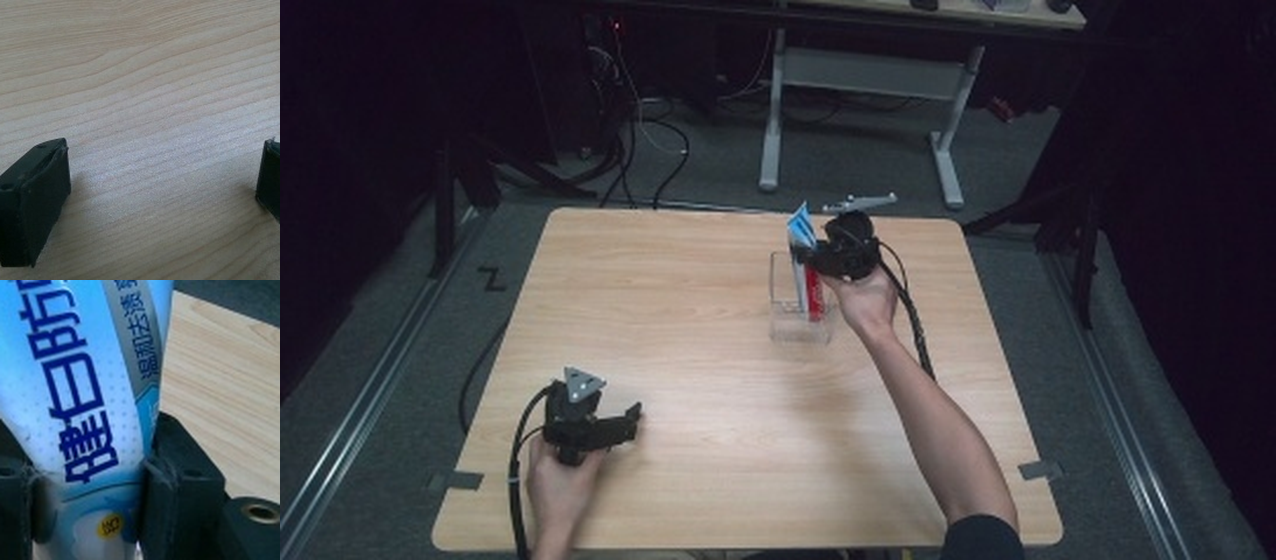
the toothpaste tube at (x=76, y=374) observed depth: 0.08 m
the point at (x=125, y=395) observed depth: 0.09 m
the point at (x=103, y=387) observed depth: 0.09 m
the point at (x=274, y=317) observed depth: 1.28 m
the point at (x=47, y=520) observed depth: 0.08 m
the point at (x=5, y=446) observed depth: 0.09 m
